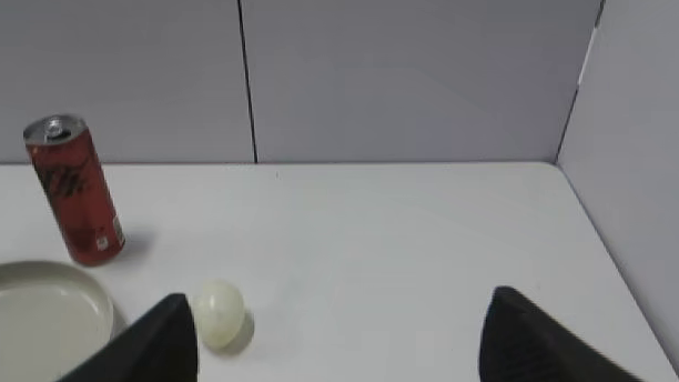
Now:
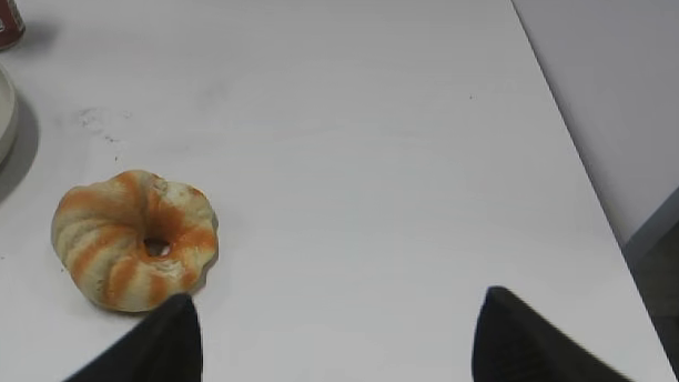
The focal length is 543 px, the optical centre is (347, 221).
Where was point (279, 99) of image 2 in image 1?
[352, 299]
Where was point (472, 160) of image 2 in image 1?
hidden
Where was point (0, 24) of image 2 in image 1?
[105, 242]
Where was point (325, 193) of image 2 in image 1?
out of view
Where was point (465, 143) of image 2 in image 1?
hidden
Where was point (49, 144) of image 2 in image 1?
hidden
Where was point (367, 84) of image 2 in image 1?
[438, 280]
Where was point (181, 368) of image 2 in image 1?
on the gripper
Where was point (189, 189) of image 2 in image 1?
out of view
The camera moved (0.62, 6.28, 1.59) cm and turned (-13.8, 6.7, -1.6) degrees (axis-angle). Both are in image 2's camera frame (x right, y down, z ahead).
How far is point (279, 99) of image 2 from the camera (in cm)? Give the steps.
Match in image 1: (352, 299)
Lens distortion: small
With the camera's turn undone = (352, 299) rotated by (13.8, -6.7, 1.6) degrees = (288, 167)
Shift in y = 167 − 99 = 68 px
Pixels from centre = 167 − 221 = -54 px
Depth = (focal length × move down − pixels from centre × move ahead) / shift = (543 × 6.28 − (-54) × 1.59) / 68 = (3410.04 − (-85.86)) / 68 = 3495.9 / 68 = 51.4 cm
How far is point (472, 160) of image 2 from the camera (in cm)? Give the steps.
Match in image 1: hidden, so can't triangulate
Estimated depth ≈ 48.8 cm
